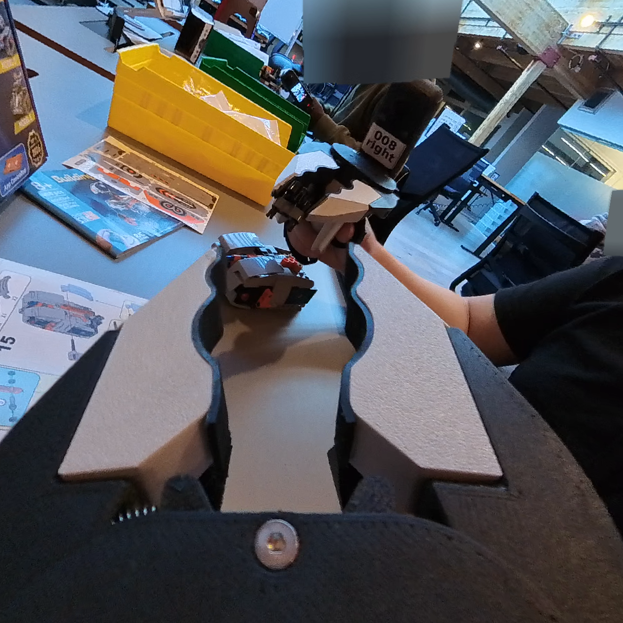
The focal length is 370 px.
So how far is the sticker sheet located at 150,184 from the yellow bin located at 189,122?
[1] 13.2 centimetres [2] 6.1 centimetres
=> 1
How do the surface at 495,235 and the sticker sheet located at 150,184 compare, which is closer to the camera?
[1] the surface at 495,235 [2] the sticker sheet located at 150,184
=> 2
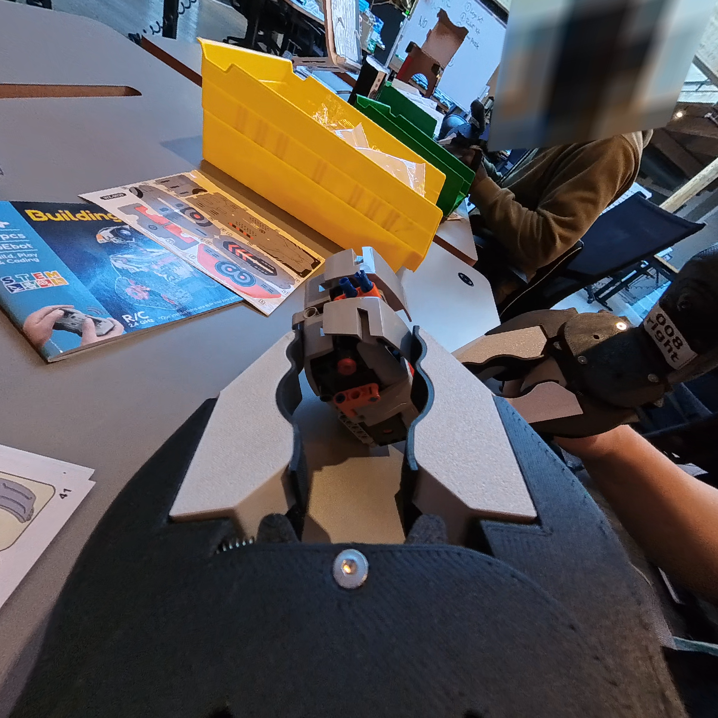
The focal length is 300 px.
So how far is the grey brick model located at 351,326 from the sticker sheet located at 217,229?
[1] 23.3 centimetres [2] 35.6 centimetres
=> 1
How do the grey table located at 116,408 and the blue booklet located at 77,272 compare, which is closer to the camera?
[1] the blue booklet [2] the grey table
=> 2
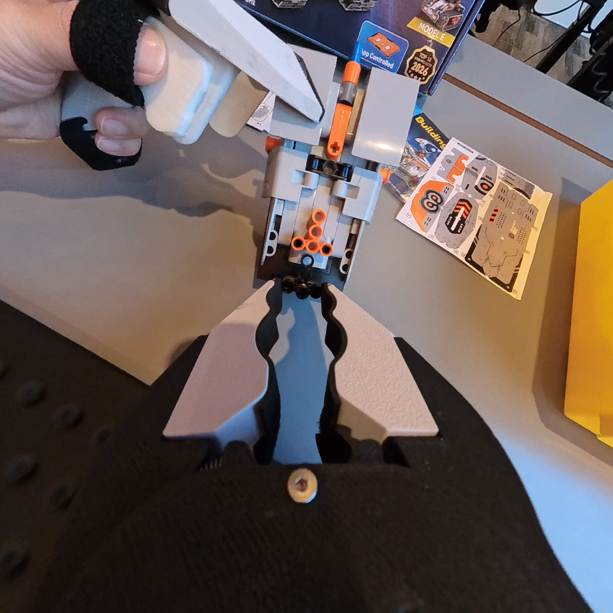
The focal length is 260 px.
So how far is the model located at 318,195 from the surface at 365,26?
[1] 26.9 centimetres [2] 3.2 centimetres [3] 13.3 centimetres [4] 6.5 centimetres
=> 1
How do the blue box located at 398,33 and the model located at 318,195 compare, which is closer to the camera?
[1] the model [2] the blue box
=> 1
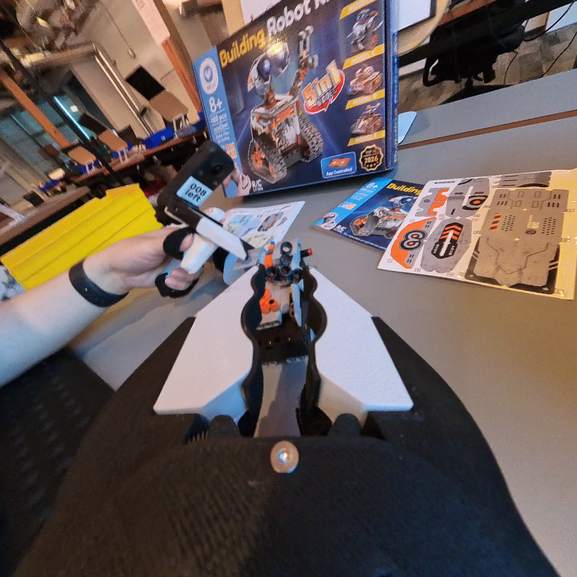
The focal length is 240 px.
So how far is the sticker sheet located at 483,234 from the blue booklet located at 365,215?
[1] 12.5 centimetres [2] 20.0 centimetres [3] 4.9 centimetres [4] 7.8 centimetres
=> 1
How do the sticker sheet located at 483,234 and the toy kit box located at 300,93 compare, which is closer to the camera?
[1] the toy kit box [2] the sticker sheet
=> 2
